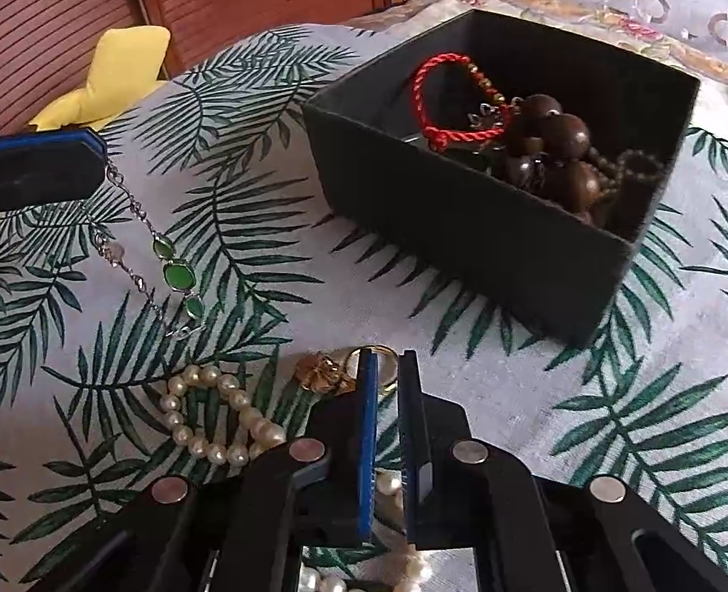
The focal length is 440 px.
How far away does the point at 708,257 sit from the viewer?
0.15 metres

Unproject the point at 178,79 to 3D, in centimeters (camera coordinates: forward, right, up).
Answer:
(33.2, -16.9, 18.7)

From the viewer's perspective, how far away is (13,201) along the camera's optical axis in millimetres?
95

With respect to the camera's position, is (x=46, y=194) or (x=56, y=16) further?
(x=56, y=16)

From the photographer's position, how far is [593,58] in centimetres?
16.9

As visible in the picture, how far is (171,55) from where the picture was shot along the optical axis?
0.75 m

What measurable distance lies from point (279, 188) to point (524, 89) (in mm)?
142

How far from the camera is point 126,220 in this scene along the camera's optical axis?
0.23m

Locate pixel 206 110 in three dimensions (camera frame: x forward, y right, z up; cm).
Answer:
(28.7, -11.7, 13.3)

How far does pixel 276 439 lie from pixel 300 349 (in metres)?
0.04

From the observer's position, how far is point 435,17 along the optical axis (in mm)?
924

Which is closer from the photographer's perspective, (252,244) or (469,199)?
(469,199)

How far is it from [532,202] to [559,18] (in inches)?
48.06

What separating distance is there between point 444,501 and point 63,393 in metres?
0.17

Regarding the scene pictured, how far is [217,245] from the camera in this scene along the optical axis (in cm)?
20.0

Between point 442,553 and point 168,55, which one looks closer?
point 442,553

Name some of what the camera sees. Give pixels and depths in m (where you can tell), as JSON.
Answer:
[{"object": "black cardboard box", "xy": [483, 232], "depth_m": 0.132}, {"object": "cream bead necklace", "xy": [218, 421]}]

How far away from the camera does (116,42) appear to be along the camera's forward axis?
1.475 ft
